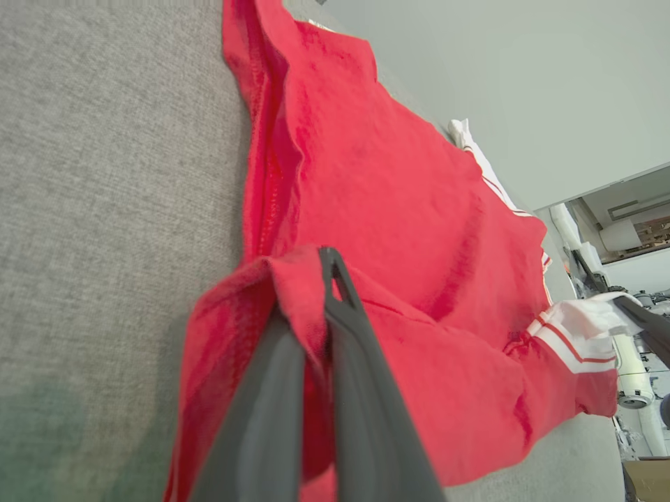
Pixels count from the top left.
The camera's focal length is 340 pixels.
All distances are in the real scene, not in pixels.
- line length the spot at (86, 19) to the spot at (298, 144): 9.2 centimetres
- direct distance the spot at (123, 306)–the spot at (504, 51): 75.7 centimetres
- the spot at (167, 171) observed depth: 11.1 centimetres
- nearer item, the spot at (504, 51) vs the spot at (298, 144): the spot at (298, 144)
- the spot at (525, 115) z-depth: 77.9 centimetres
